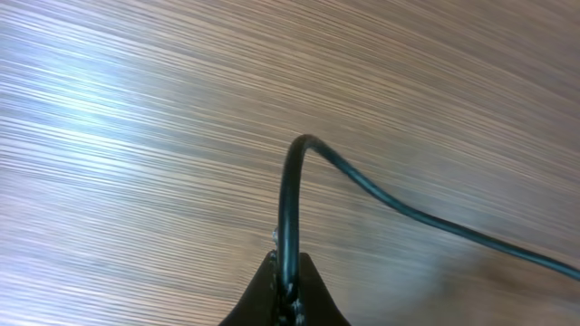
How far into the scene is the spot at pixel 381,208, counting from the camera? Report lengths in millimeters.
231 millimeters.

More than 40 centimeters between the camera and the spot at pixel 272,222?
No.

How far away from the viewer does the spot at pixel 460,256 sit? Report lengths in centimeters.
24.5 centimeters.

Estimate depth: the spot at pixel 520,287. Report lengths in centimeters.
25.7 centimeters.

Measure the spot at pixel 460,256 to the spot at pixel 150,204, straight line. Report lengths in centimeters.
24.8 centimeters.

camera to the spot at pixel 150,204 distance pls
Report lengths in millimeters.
200 millimeters.

